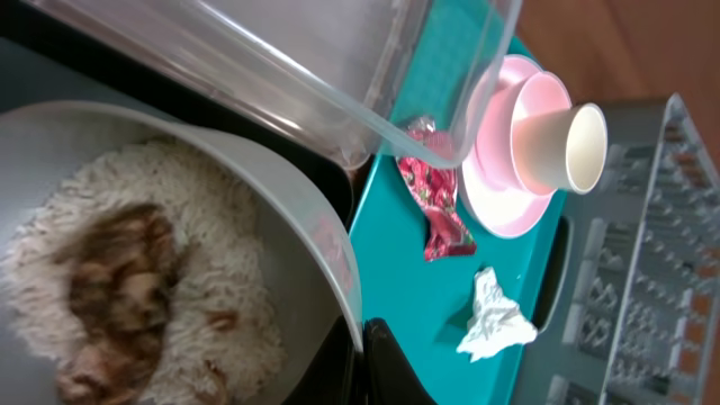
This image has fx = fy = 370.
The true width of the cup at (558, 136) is 0.09 m.
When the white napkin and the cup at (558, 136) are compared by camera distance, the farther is the white napkin.
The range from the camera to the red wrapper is 0.31 m.
